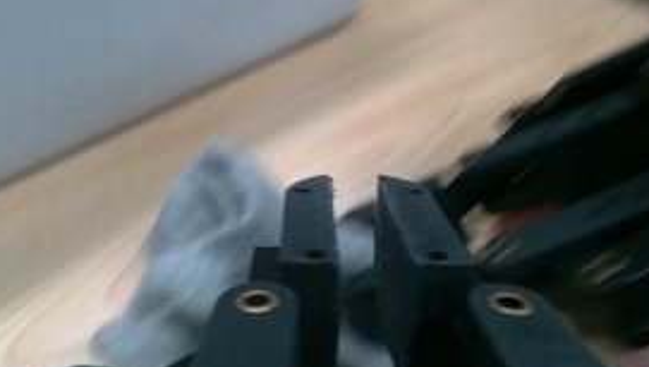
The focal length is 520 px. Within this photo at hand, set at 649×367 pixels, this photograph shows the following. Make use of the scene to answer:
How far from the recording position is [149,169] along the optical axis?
187 mm

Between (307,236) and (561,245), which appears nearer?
(307,236)

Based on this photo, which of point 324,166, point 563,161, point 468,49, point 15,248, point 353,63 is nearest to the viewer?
point 563,161

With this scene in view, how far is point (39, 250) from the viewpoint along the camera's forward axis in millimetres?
155

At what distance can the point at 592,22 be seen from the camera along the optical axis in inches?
13.25

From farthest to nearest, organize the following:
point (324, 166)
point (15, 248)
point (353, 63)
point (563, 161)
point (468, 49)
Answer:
point (468, 49)
point (353, 63)
point (324, 166)
point (15, 248)
point (563, 161)

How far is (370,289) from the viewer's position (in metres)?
0.107

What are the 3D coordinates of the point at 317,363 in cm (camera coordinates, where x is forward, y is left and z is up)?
(7.8, 0.1, -2.7)

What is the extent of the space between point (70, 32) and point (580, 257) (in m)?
0.150

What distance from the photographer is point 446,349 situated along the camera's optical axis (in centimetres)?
7.7

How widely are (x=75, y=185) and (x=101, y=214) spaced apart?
0.016 metres

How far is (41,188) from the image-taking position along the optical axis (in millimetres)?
172

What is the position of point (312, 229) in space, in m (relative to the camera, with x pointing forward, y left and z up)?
(0.086, 0.002, -0.008)

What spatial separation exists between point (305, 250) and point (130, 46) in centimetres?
12.7

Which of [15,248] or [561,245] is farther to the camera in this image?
[15,248]

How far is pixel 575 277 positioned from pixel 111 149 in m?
0.158

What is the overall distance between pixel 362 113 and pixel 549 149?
11.1 cm

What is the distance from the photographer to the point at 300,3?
234 mm

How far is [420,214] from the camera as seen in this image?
0.295 feet

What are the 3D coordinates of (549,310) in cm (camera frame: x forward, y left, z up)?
(6.9, -3.0, -1.7)

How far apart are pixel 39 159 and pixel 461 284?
15.5 cm

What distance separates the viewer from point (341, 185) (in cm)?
19.6

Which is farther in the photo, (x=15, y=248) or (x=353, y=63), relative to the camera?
(x=353, y=63)
